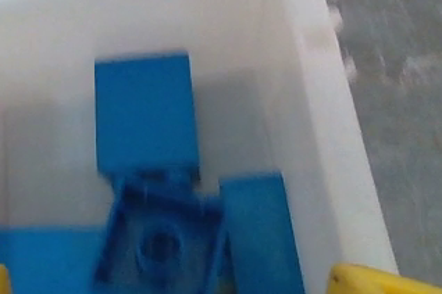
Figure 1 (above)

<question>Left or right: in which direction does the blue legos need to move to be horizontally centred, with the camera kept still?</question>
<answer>Right.</answer>
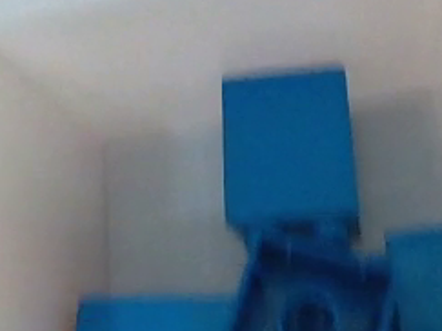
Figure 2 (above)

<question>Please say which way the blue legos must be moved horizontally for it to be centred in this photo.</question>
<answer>Left.</answer>
